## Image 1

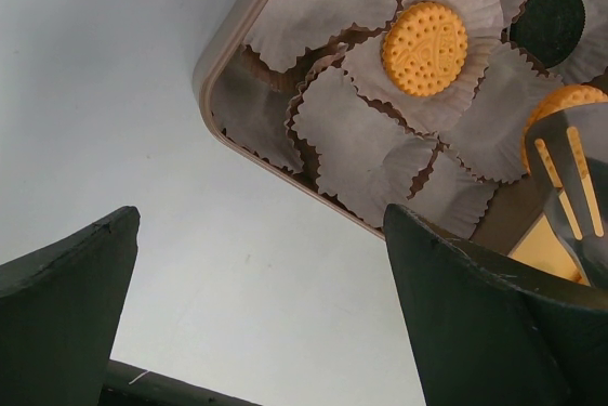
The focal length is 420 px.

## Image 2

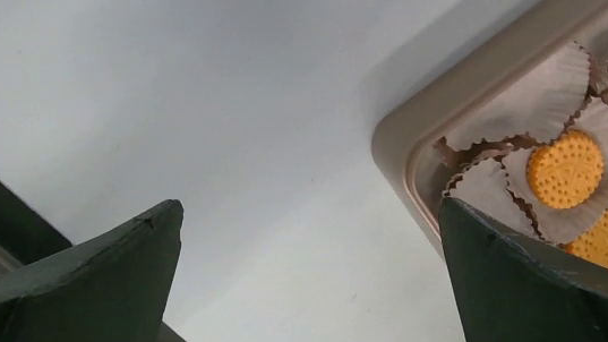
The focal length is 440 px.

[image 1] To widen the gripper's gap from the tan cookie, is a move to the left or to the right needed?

Left.

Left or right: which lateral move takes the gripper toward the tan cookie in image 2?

Right.

